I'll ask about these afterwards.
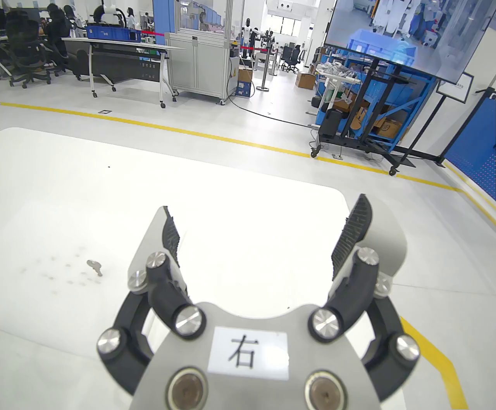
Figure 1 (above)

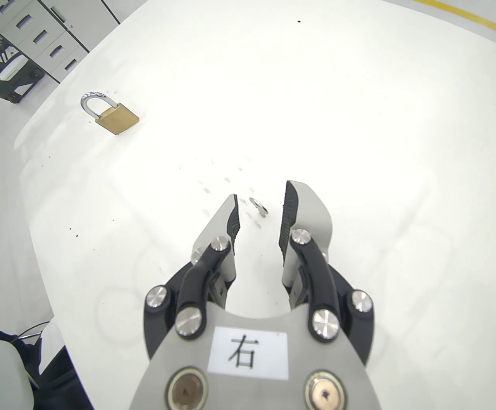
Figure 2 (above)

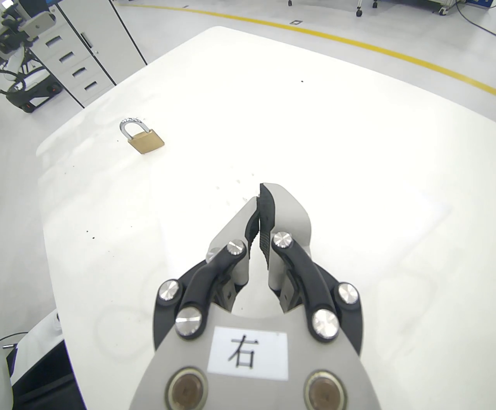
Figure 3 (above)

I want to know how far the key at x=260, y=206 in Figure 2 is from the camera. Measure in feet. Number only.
0.5
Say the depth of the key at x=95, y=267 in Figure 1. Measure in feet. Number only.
0.8
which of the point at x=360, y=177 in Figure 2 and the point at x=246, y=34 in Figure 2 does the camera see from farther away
point at x=246, y=34 in Figure 2
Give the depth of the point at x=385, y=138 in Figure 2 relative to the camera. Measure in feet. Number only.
0.5
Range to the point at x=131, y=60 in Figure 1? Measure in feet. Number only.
7.5
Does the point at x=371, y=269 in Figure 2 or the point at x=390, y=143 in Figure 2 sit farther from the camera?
point at x=390, y=143 in Figure 2
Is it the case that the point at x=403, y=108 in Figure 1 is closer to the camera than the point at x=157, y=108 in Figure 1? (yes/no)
yes
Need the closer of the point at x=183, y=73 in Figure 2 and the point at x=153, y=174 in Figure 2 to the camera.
point at x=153, y=174 in Figure 2
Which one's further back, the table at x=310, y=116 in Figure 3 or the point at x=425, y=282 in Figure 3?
table at x=310, y=116 in Figure 3
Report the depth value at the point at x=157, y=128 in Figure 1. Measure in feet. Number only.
7.2
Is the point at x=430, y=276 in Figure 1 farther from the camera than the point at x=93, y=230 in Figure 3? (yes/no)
yes
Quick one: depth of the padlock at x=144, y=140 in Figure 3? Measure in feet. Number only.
1.0
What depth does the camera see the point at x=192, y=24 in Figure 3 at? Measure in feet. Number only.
8.3
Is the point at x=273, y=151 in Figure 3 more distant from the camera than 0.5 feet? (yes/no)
yes
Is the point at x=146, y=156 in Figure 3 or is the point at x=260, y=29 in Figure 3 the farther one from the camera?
point at x=260, y=29 in Figure 3
